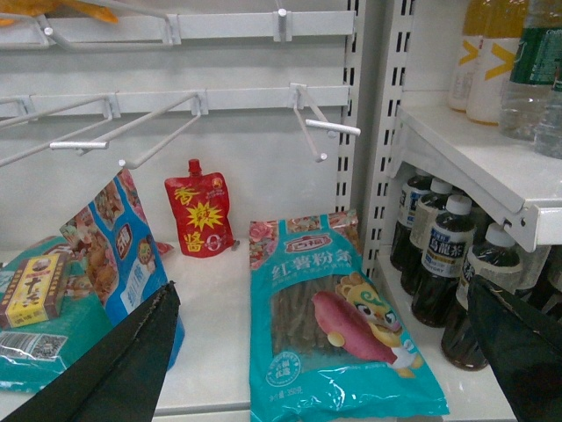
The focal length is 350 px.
What is the distance between the camera and the teal noodle bag?
Answer:
approximately 42.4 centimeters
In the wrist camera's image, what's the vertical gap between the teal noodle bag and the gripper's pointing direction?
Answer:
25.7 centimeters down
Say whether the arm needs to shift left or right to align with the teal noodle bag.
Answer:
right
